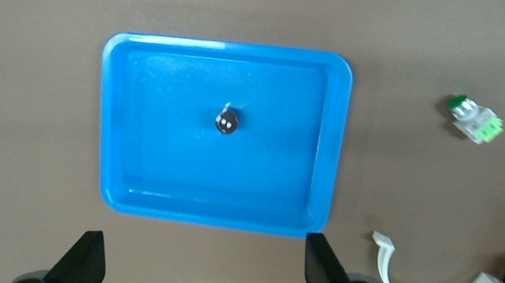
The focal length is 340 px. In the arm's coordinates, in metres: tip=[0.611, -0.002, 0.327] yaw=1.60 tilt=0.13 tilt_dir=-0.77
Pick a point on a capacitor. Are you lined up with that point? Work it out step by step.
Capacitor: at (226, 121)
Going straight down, the gripper lands at: (241, 124)
Gap right in the picture ≈ -0.017 m
Gap up in the picture ≈ 0.012 m
Picture right, in the arm's axes = (cos(yaw), sin(yaw)) = (cos(1.60), sin(1.60)) = (-0.029, 1.000)
Picture up, in the arm's axes = (-sin(yaw), cos(yaw)) = (-1.000, -0.029)
Move = gap right · picture right + gap up · picture up = -0.017 · (-0.029, 1.000) + 0.012 · (-1.000, -0.029) = (-0.012, -0.017) m
Target = tip + move = (0.611, -0.002) + (-0.012, -0.017) = (0.599, -0.019) m
Distance to move = √((-0.012)² + (-0.017)²) = 0.021 m
Lined up (within 0.02 m)? 0.021 ≥ 0.02, so no
